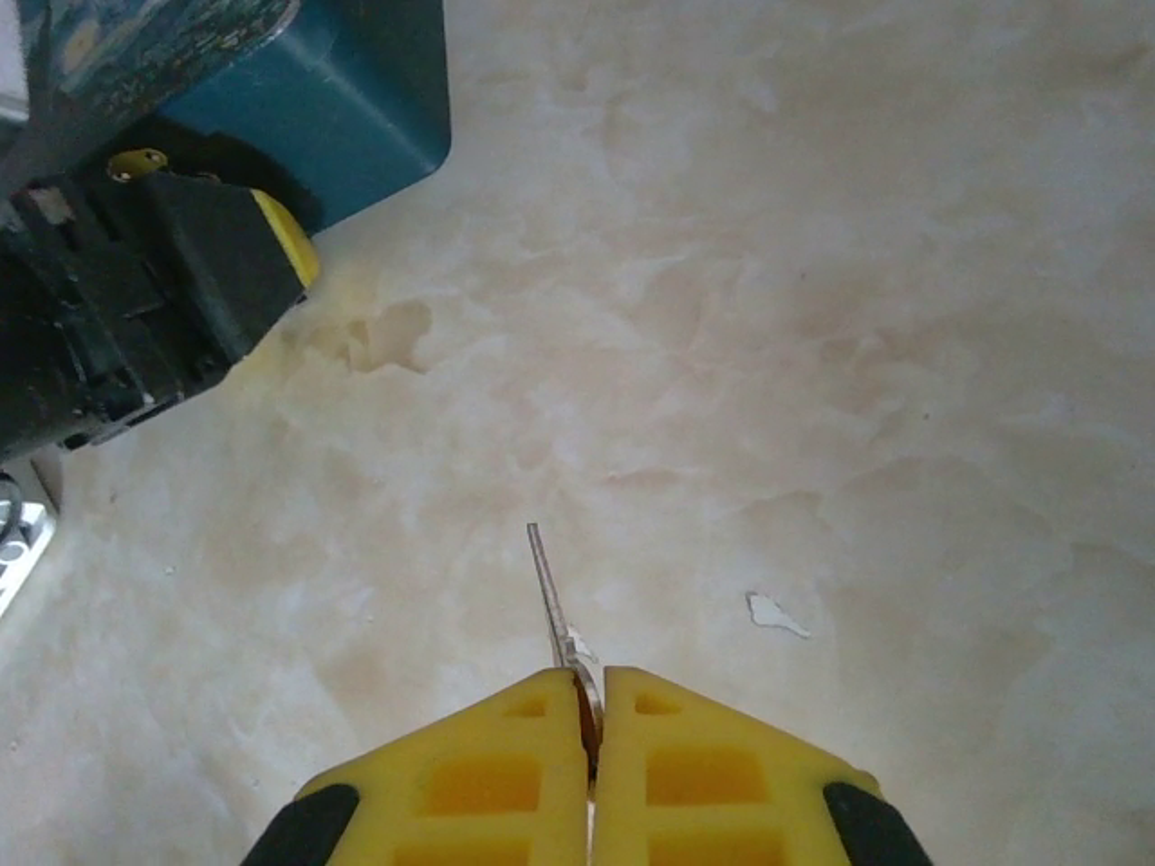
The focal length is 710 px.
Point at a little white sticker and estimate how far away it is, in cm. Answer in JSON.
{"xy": [767, 614], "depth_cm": 16.9}
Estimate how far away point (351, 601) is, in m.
0.229
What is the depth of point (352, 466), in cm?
24.4
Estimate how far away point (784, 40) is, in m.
0.209
